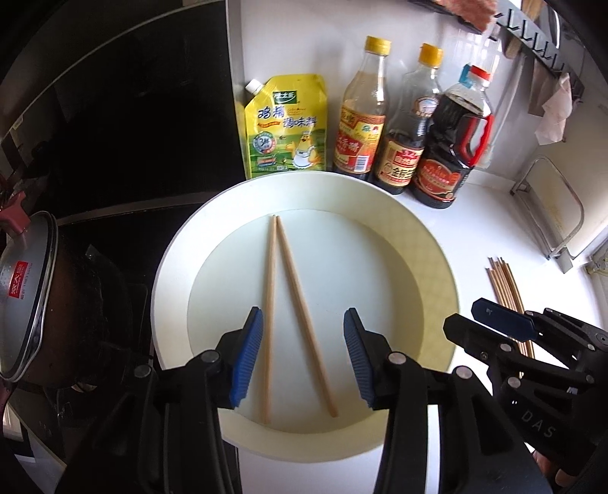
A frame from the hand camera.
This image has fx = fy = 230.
(1) How far are the spot at pixel (x=184, y=284) and the spot at pixel (x=462, y=107) from each other in centimetres? Format: JSON
Solution: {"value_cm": 42.1}
(2) What distance separates the dark hob at (x=117, y=253) from the spot at pixel (x=383, y=417) in centimetres? Format: JSON
Solution: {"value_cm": 41.5}
(3) camera to the dark hob at (x=117, y=253) distance pls
Give it in centimetres. Format: JSON
Solution: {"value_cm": 28.5}
(4) The spot at pixel (x=184, y=284) — depth in centimetres? Format: JSON
Solution: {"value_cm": 22.5}
(5) From this vantage point, how far off is the spot at pixel (x=171, y=205) in centimetres? Format: JSON
Solution: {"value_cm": 34.0}
(6) Compare the spot at pixel (x=388, y=258) with the spot at pixel (x=279, y=448): which one is closer to the camera? Format: JSON
Solution: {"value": "spot at pixel (x=279, y=448)"}
(7) What's the distance from my viewpoint to the spot at pixel (x=370, y=82) in centimetres? Format: JSON
Solution: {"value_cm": 23.0}
